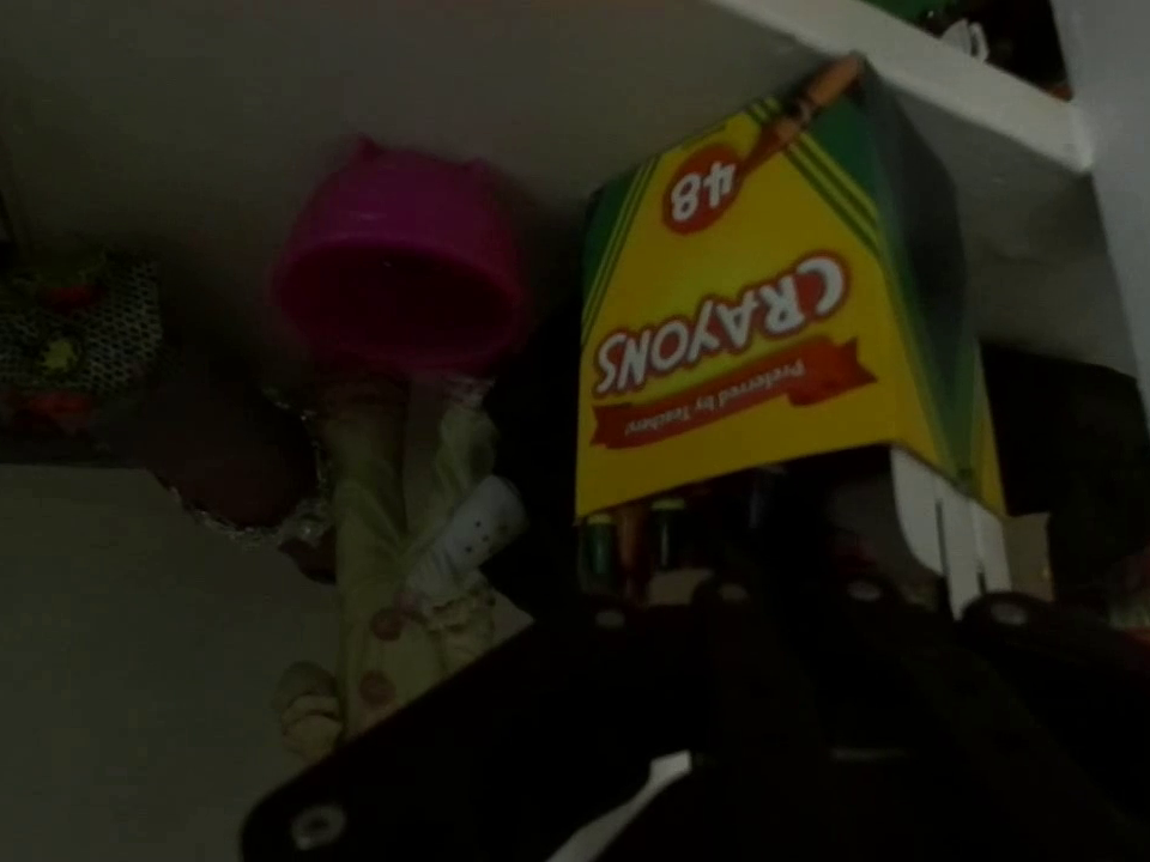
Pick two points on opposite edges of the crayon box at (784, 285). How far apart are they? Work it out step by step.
Actual span ≈ 8.1 cm
Opposite edges: (584, 289), (964, 283)
Span in the image = √((964 - 584)² + (289 - 283)²) = 380 px
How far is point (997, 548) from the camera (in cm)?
16.3
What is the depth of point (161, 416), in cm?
23.9
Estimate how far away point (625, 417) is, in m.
0.178
